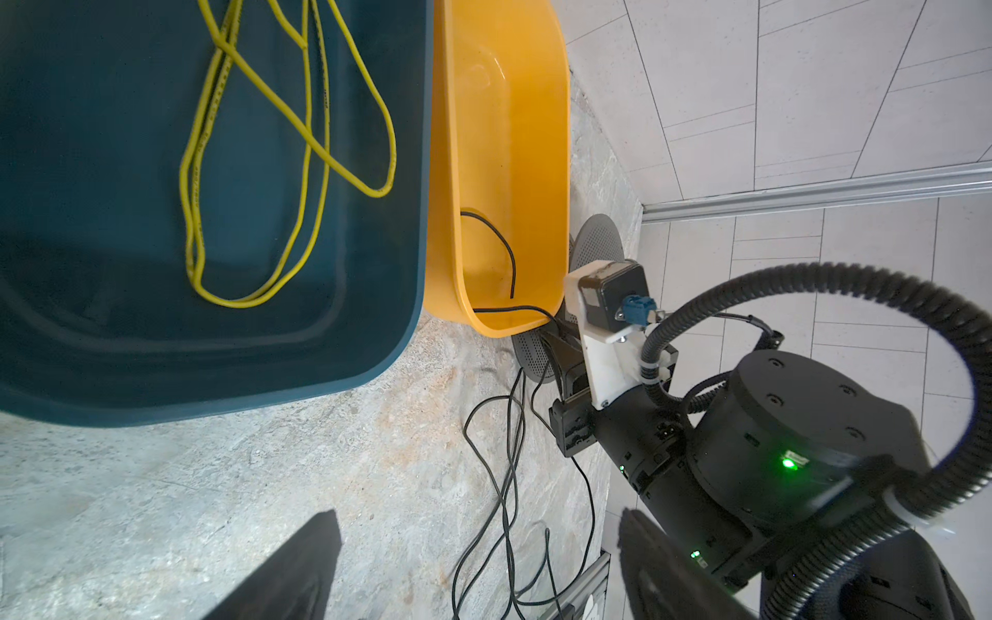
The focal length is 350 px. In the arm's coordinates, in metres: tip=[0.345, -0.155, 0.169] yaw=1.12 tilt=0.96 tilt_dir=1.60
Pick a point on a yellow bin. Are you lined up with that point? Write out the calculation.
Yellow bin: at (501, 143)
Going straight down, the gripper lands at: (246, 416)
Error right in the image ≈ 0.221 m
Error up in the image ≈ 0.204 m
Image right, in the arm's axes = (cos(yaw), sin(yaw)) = (cos(1.12), sin(1.12)) = (0.436, 0.900)
Image up, in the arm's axes = (-sin(yaw), cos(yaw)) = (-0.900, 0.436)
Move = error right · image right + error up · image up = 0.221 · (0.436, 0.900) + 0.204 · (-0.900, 0.436) = (-0.087, 0.288) m
Goal = tip + move = (0.345, -0.155) + (-0.087, 0.288) = (0.258, 0.133) m
Length of the move = √((-0.087)² + 0.288²) = 0.301 m
Lined up (within 0.02 m)? 0.301 ≥ 0.02, so no
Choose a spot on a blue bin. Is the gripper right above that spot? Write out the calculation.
Blue bin: at (119, 352)
Going straight down, the gripper lands at: (246, 416)
Error right in the image ≈ -0.048 m
Error up in the image ≈ 0.040 m
Image right, in the arm's axes = (cos(yaw), sin(yaw)) = (cos(1.12), sin(1.12)) = (0.436, 0.900)
Image up, in the arm's axes = (-sin(yaw), cos(yaw)) = (-0.900, 0.436)
Move = error right · image right + error up · image up = -0.048 · (0.436, 0.900) + 0.040 · (-0.900, 0.436) = (-0.057, -0.026) m
Goal = tip + move = (0.345, -0.155) + (-0.057, -0.026) = (0.288, -0.181) m
Length of the move = √((-0.057)² + (-0.026)²) = 0.063 m
Lined up (within 0.02 m)? 0.063 ≥ 0.02, so no
